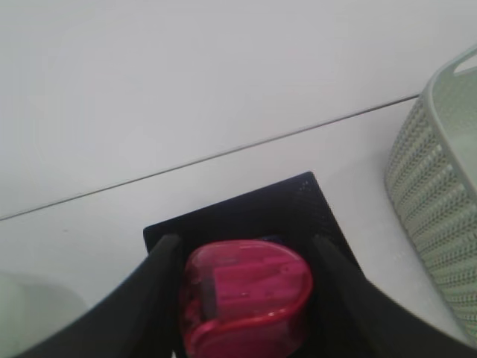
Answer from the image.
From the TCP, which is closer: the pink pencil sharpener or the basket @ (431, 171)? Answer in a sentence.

The pink pencil sharpener is closer.

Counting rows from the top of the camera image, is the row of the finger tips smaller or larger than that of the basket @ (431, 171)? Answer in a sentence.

The row number is larger for the finger tips.

